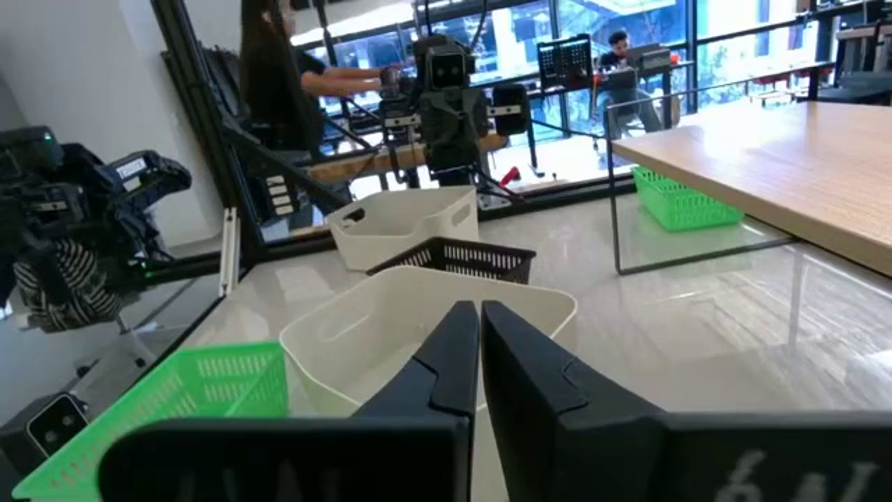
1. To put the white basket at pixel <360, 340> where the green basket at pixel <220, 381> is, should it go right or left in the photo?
left
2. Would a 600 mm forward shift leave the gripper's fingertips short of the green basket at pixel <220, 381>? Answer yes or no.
no
